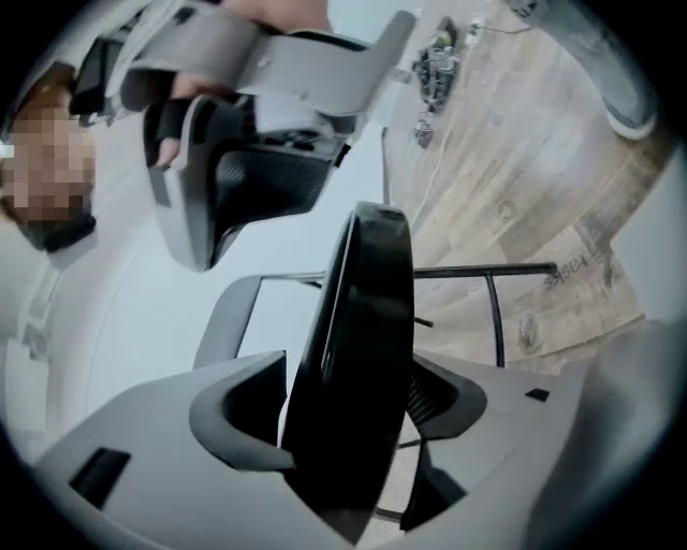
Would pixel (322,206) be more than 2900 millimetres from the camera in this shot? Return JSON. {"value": false}
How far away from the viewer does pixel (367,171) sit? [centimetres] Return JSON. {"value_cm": 175.1}
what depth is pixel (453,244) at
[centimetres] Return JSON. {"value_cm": 50.9}
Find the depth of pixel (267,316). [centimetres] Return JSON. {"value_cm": 88.7}
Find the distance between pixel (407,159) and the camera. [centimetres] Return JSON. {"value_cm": 113.1}
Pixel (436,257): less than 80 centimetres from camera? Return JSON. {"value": true}
